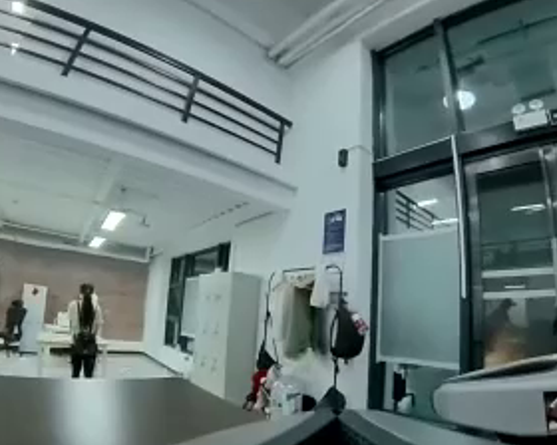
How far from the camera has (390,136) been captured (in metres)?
3.413

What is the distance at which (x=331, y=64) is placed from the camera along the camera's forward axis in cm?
397.7

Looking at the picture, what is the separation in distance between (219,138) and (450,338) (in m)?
3.067

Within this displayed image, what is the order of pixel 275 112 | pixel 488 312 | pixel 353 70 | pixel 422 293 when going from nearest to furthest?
pixel 488 312 < pixel 422 293 < pixel 353 70 < pixel 275 112

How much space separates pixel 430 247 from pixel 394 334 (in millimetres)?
918

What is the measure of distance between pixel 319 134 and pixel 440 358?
2910 mm

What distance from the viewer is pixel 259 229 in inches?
166.49

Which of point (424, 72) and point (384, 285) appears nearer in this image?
point (384, 285)

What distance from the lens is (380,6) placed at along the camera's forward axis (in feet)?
11.574

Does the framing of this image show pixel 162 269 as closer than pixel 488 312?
No

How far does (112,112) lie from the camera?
2588 mm

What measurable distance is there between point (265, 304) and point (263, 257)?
2.092 feet

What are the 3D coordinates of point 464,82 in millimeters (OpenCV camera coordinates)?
(1958, -1623, 2810)

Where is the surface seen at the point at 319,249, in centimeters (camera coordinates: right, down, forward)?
(43.3, 28.5, 319.7)

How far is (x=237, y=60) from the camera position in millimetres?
4037

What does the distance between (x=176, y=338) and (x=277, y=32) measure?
21.467ft

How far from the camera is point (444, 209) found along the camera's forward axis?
8.437 feet

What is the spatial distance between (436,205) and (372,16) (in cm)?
286.7

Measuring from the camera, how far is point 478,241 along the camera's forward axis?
7.160 feet

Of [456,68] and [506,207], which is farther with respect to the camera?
[456,68]

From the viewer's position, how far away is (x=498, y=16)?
263.9cm

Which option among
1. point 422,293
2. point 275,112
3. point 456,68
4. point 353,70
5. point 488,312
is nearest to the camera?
point 488,312

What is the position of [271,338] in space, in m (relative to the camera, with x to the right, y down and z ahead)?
(-0.106, 1.300, 3.229)
